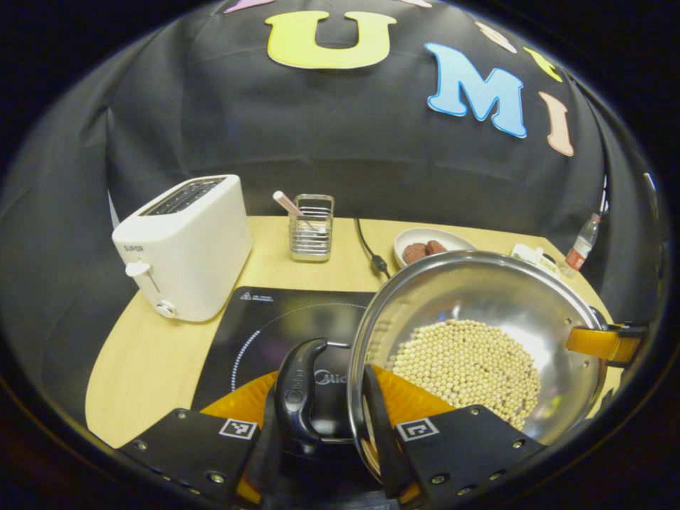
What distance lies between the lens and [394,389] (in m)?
0.099

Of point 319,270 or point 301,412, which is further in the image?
point 319,270

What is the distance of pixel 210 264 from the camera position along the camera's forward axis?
270 mm

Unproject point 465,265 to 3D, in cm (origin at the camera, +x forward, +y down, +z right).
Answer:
(21.8, 1.3, 13.6)

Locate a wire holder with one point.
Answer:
(311, 227)

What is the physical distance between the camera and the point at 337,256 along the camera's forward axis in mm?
441

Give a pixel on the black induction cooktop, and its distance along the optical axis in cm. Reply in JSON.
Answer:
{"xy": [263, 326], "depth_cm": 22.7}

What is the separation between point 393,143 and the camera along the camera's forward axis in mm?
490

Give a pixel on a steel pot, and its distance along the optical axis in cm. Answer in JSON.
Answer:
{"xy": [486, 297], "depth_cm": 22.3}

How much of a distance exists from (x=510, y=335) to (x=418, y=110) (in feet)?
1.853

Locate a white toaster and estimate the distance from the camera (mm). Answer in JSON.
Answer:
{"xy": [185, 248], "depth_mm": 213}

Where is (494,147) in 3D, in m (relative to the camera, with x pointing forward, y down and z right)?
(0.468, -0.352, 0.451)

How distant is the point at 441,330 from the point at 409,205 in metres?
0.469

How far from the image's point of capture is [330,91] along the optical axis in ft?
1.296

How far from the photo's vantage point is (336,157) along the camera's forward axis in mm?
507

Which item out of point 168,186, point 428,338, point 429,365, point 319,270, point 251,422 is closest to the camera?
point 251,422

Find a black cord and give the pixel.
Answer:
(375, 258)

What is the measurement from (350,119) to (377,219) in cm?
32.0

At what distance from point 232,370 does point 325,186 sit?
1.649 ft

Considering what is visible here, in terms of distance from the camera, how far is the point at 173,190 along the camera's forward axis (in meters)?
0.289

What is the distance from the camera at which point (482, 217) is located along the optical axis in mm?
626

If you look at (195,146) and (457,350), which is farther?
(195,146)
